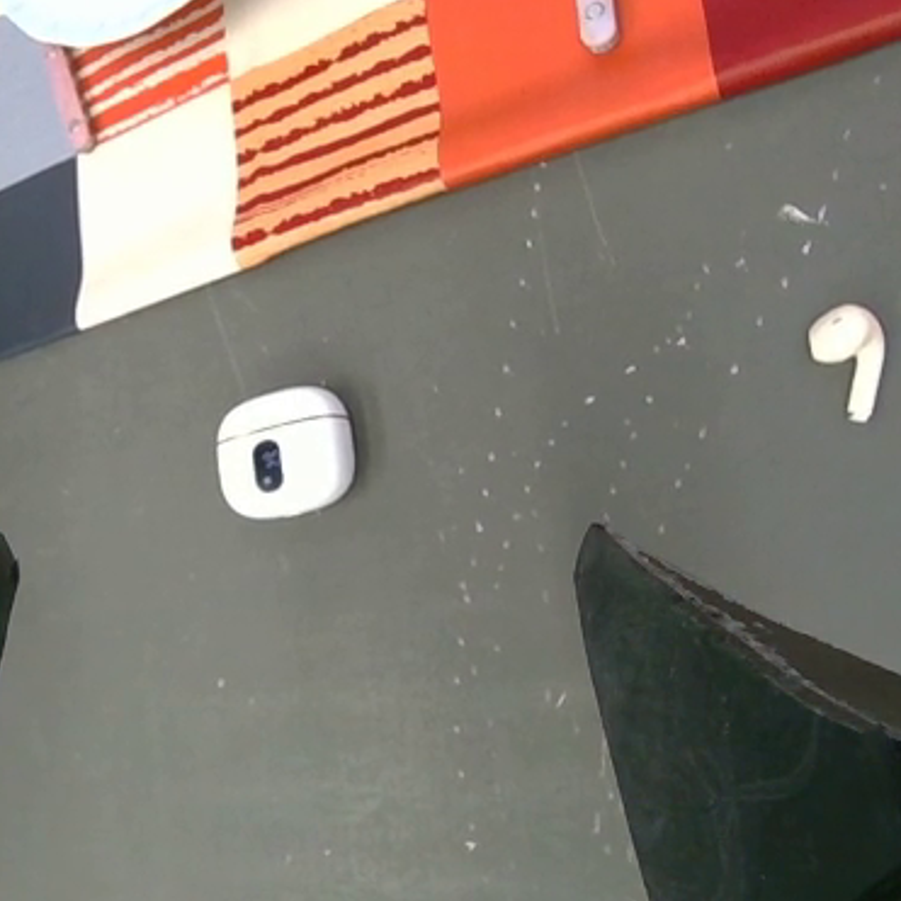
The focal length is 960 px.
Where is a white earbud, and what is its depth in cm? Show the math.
Location: (843, 331)
Edge pixels: (829, 311), (877, 390)
Size in pixels = √((877 − 829)² + (390 − 311)²) = 92 px
Physical size ≈ 2.5 cm
Distance from the camera = focal length × physical size / size in pixels = 960 × 2.5 / 92 = 26.1 cm
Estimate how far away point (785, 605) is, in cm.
26.8
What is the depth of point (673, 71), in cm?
29.8
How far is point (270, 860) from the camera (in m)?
0.34
